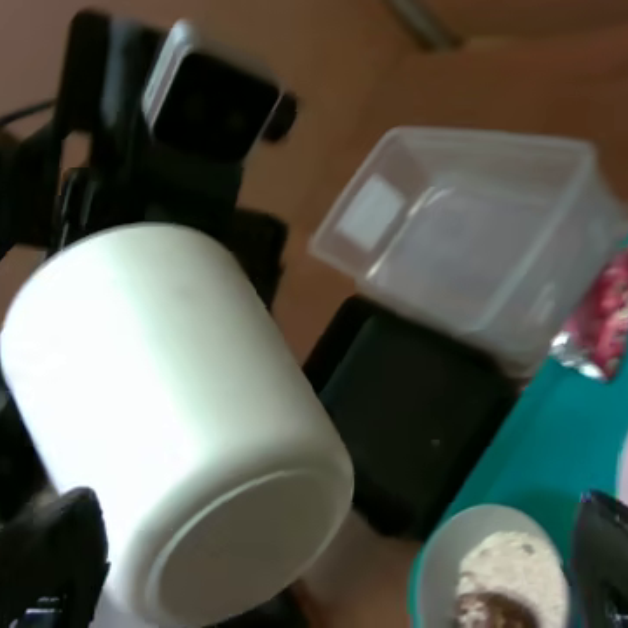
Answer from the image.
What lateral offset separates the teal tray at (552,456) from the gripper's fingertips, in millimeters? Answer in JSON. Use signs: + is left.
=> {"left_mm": -174}
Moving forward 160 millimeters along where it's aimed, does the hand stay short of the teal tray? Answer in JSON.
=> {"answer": true}
